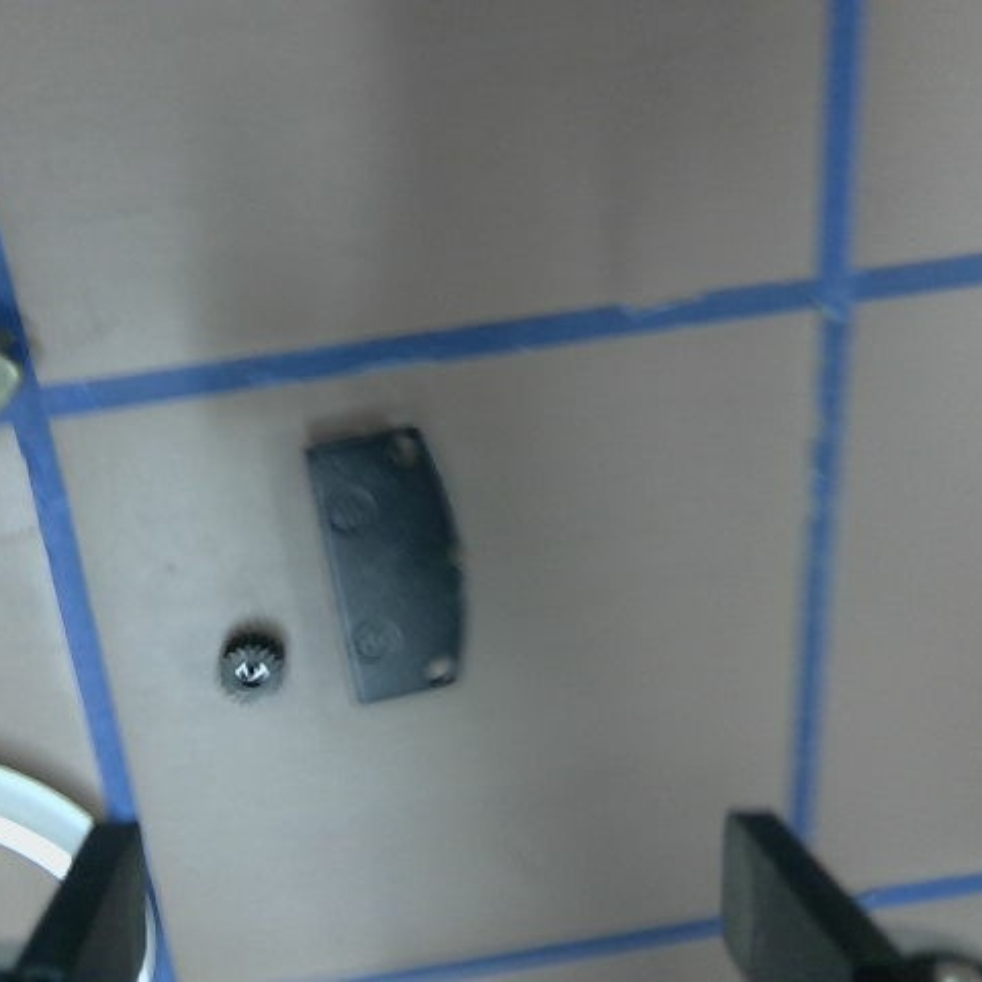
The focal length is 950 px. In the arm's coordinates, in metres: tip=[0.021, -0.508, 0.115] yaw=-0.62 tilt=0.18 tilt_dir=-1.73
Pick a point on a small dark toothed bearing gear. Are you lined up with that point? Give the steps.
Small dark toothed bearing gear: at (254, 653)
Spot straight below the gripper: (360, 564)
Gap right in the image ≈ -0.034 m
Gap up in the image ≈ -0.029 m
Image right, in the arm's axes = (cos(yaw), sin(yaw)) = (cos(-0.62), sin(-0.62)) = (0.814, -0.581)
Image up, in the arm's axes = (-sin(yaw), cos(yaw)) = (0.581, 0.814)
Move = gap right × image right + gap up × image up = -0.034 × (0.814, -0.581) + (-0.029) × (0.581, 0.814) = (-0.045, -0.004) m
Goal = tip + move = (0.021, -0.508) + (-0.045, -0.004) = (-0.024, -0.512) m
Distance to move = √((-0.045)² + (-0.004)²) = 0.045 m
Lined up (within 0.02 m)? 0.045 ≥ 0.02, so no
